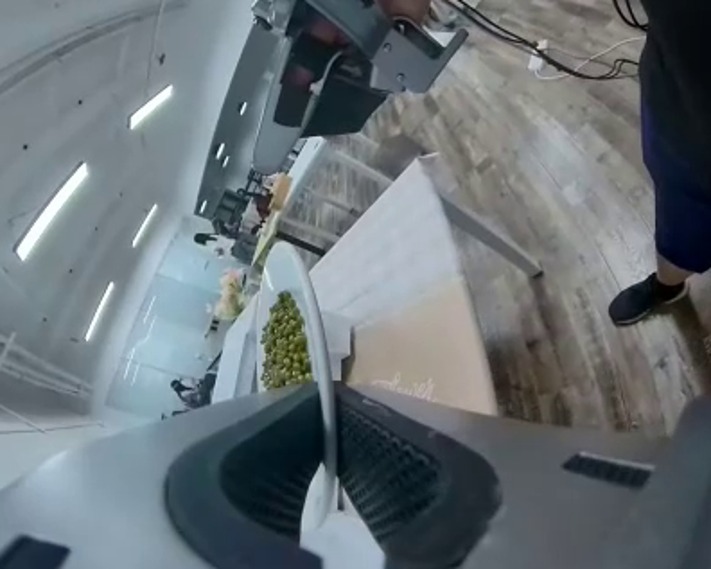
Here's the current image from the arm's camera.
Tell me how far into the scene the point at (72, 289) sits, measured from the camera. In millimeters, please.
3433
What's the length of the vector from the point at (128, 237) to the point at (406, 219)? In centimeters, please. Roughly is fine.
591
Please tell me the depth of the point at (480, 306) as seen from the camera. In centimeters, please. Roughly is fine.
123
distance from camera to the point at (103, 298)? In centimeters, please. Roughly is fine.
363
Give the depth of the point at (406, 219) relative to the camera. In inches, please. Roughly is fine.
24
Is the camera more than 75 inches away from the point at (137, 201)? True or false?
true
